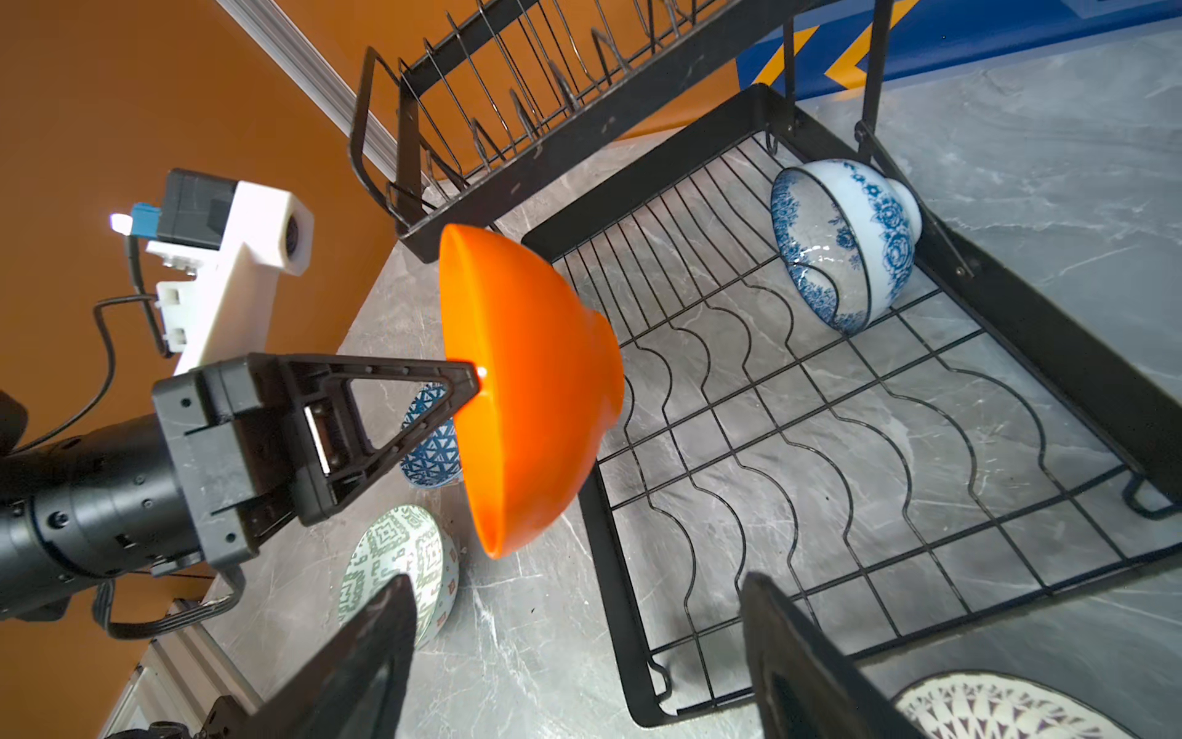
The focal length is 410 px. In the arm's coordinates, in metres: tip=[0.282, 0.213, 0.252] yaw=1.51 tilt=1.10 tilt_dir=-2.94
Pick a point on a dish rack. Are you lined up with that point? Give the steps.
Dish rack: pixel (1054, 358)
Going straight down, the gripper lands at: (739, 623)
Error right in the image ≈ 0.197 m
Error up in the image ≈ 0.112 m
Image right, in the arm's axes = (cos(yaw), sin(yaw)) = (cos(1.51), sin(1.51)) = (0.061, 0.998)
Image up, in the arm's axes = (-sin(yaw), cos(yaw)) = (-0.998, 0.061)
Move = error right × image right + error up × image up = 0.197 × (0.061, 0.998) + 0.112 × (-0.998, 0.061) = (-0.100, 0.203) m
Target = tip + move = (0.282, 0.213) + (-0.100, 0.203) = (0.182, 0.416) m
Length of the move = √((-0.100)² + 0.203²) = 0.226 m
Lined up (within 0.02 m)? 0.226 ≥ 0.02, so no
